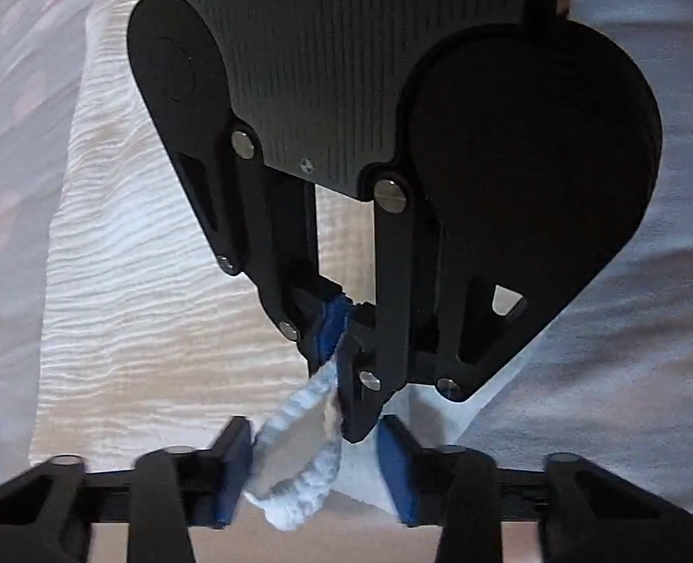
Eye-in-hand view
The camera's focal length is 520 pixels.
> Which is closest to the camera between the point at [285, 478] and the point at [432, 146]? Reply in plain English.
Of the point at [285, 478] and the point at [432, 146], the shallower in depth is the point at [432, 146].
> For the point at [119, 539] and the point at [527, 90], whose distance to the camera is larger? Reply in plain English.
Comparing how far the point at [119, 539] and the point at [527, 90] are from the camera, the farther is the point at [119, 539].
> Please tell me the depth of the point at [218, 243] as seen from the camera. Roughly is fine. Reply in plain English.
The point at [218, 243] lies at roughly 147 millimeters from the camera.
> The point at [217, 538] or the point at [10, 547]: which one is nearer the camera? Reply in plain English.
In the comparison between the point at [217, 538] and the point at [10, 547], the closer to the camera is the point at [10, 547].
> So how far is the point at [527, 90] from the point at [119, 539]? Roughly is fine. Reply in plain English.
Measured in 3D, the distance from the point at [527, 90] to the point at [119, 539] is 325 millimeters.
